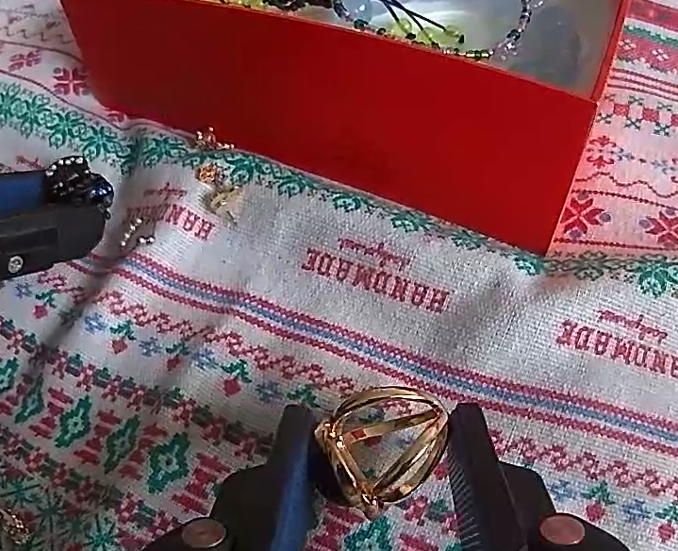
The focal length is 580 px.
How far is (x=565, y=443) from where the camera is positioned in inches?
5.03

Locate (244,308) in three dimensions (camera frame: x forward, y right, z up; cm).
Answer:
(16.0, -2.6, -0.9)

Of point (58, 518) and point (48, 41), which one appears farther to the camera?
point (48, 41)

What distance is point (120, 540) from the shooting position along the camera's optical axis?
119mm

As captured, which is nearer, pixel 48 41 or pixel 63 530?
pixel 63 530

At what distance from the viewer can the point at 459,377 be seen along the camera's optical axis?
0.473ft

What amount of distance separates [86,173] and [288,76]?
75 millimetres

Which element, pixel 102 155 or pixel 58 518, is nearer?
pixel 58 518

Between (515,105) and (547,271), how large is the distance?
0.161 feet

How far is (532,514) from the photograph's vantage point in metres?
0.082

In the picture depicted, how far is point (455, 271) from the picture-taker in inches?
5.94

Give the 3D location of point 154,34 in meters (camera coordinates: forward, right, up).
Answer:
(0.167, -0.060, 0.076)

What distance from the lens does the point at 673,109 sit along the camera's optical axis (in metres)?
0.186

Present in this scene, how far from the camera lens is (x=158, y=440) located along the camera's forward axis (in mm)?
135

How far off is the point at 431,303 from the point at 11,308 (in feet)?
0.426

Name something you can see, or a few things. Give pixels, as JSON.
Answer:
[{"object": "gold wire ring", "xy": [380, 456]}]

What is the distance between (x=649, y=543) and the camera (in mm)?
111

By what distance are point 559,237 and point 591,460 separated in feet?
0.226
